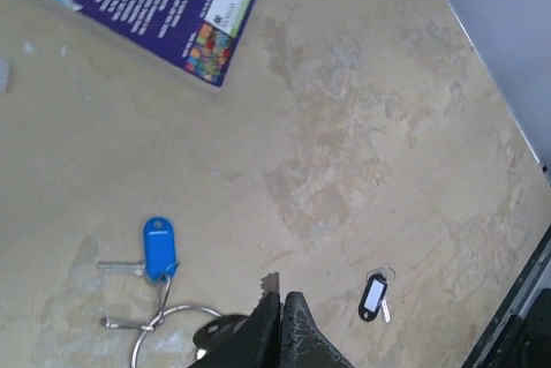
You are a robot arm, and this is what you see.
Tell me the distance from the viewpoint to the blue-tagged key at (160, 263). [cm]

The camera is 33.5 centimetres from the blue-tagged key at (160, 263).

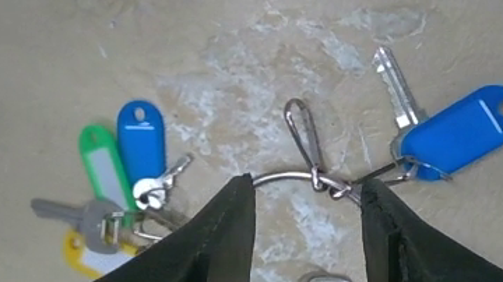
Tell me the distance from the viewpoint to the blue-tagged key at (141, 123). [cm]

The camera is 24.1 centimetres from the blue-tagged key at (141, 123).

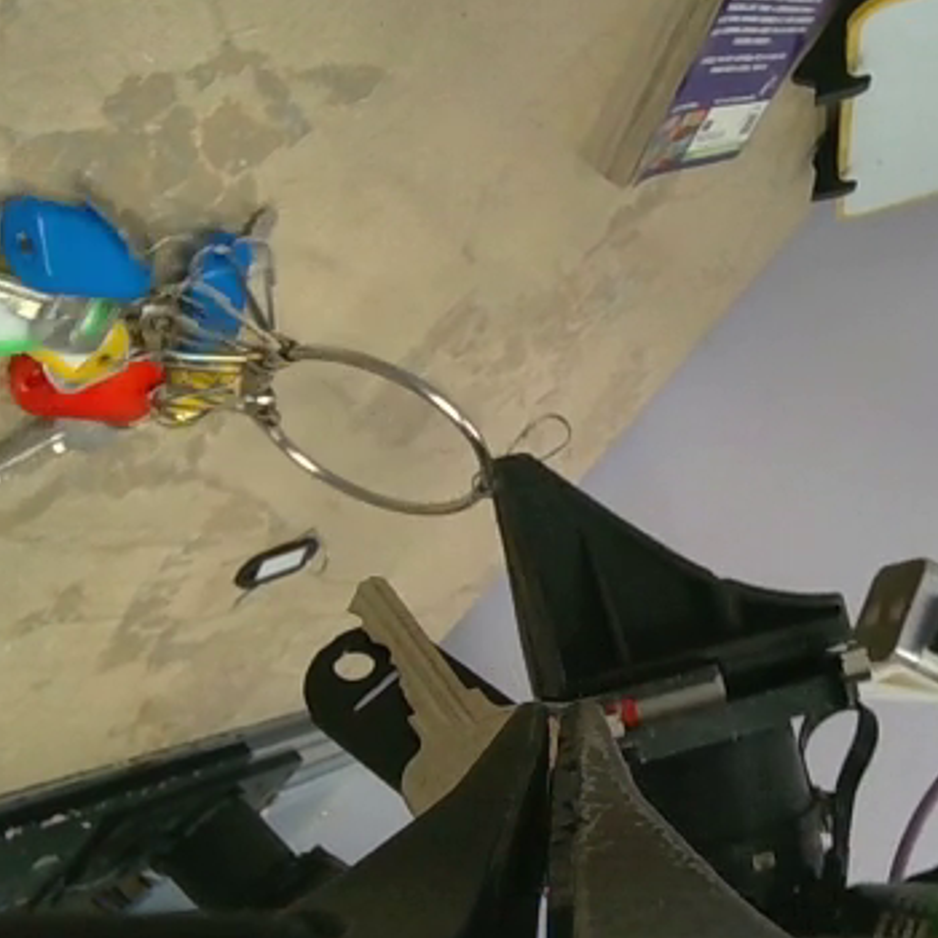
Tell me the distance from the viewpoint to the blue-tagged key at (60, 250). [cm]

The camera is 25.1 centimetres from the blue-tagged key at (60, 250).

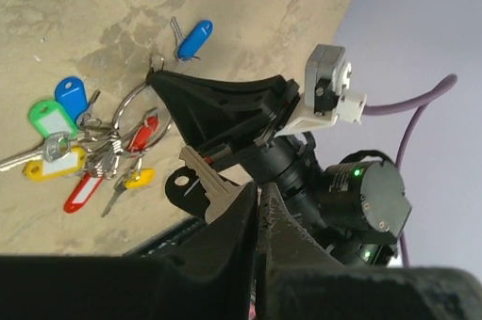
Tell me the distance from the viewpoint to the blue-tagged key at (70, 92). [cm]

The camera is 26.7 centimetres from the blue-tagged key at (70, 92).

